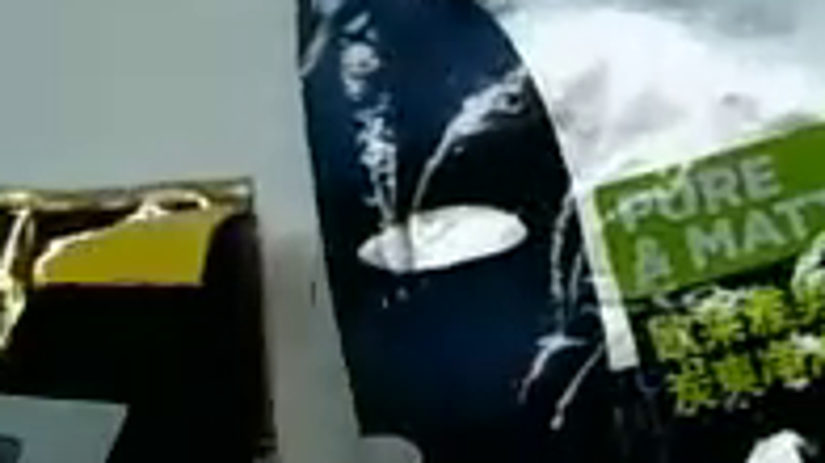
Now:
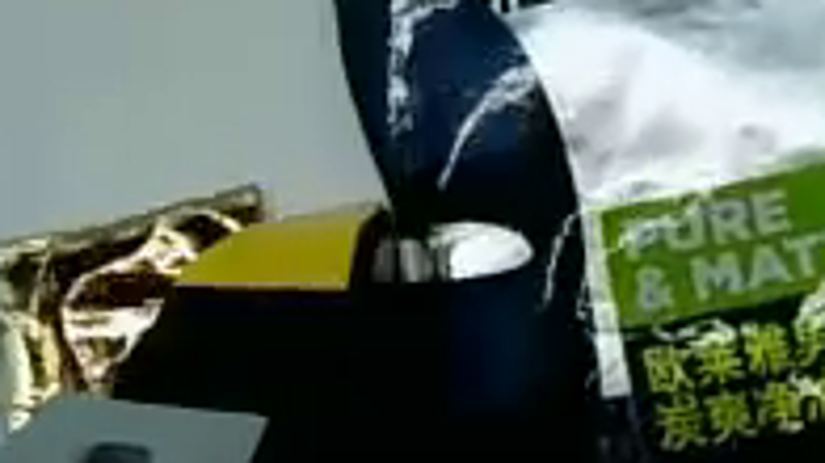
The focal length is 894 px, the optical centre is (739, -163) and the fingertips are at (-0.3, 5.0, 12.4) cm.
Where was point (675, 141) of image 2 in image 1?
[661, 114]
